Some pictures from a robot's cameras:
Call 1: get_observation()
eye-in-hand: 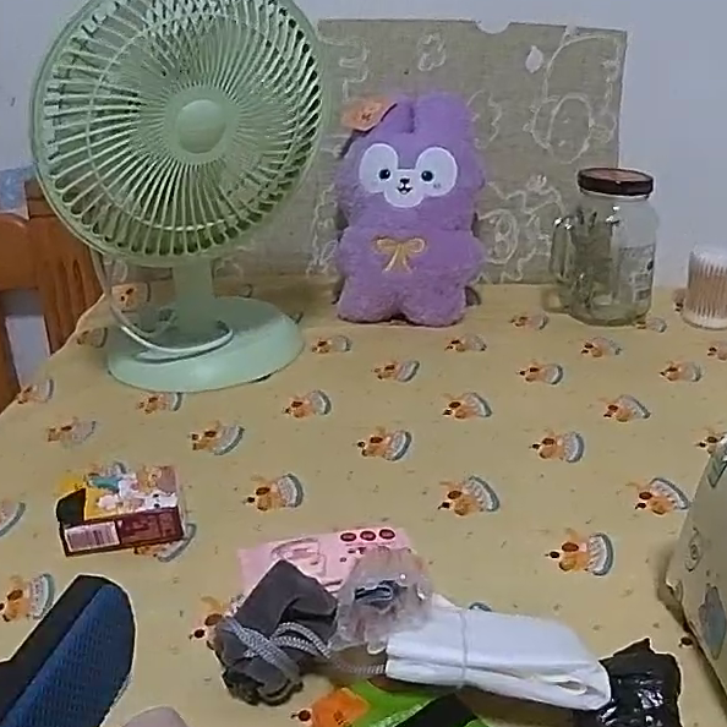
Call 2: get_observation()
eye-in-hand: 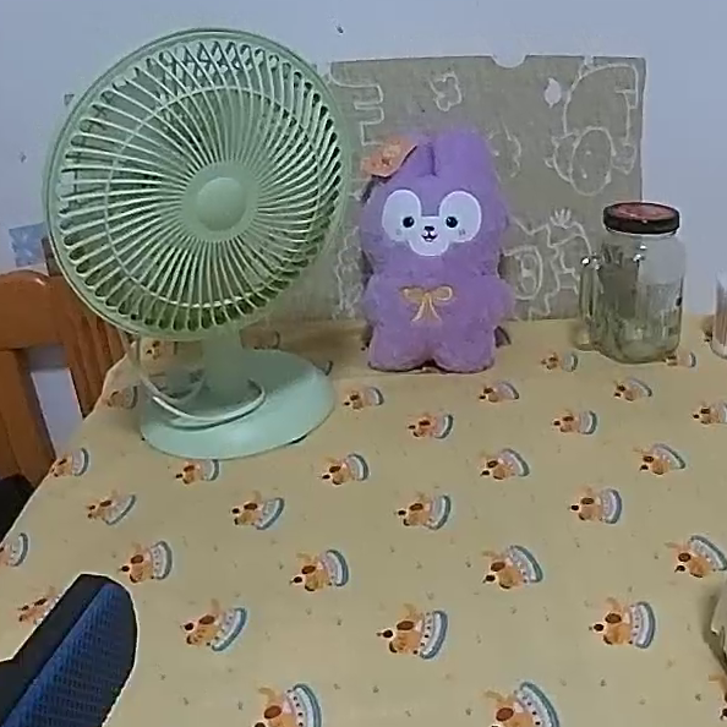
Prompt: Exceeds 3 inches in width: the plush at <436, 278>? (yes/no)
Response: Yes

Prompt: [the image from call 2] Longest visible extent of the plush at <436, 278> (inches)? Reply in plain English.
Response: The length of the plush at <436, 278> is about 9.1 inches.

